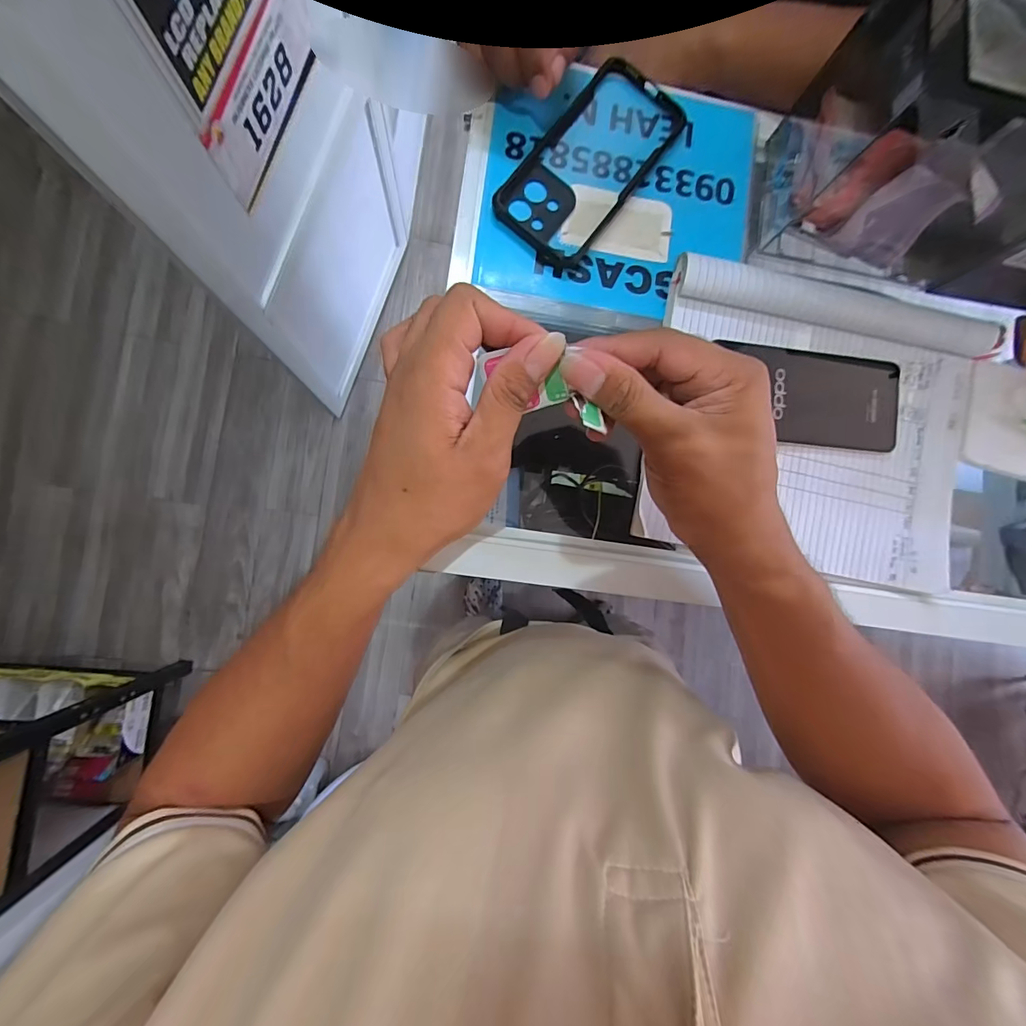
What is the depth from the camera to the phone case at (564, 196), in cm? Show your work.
Edges: (655, 84), (525, 244)
Actual size across the line of sight ≈ 15.7 cm
Size in the image = √((655 - 525)² + (244 - 84)²) = 206 px
Focal length ≈ 450 px
Depth = focal length × actual size / size in the image = 450 × 15.7 / 206 = 34.3 cm
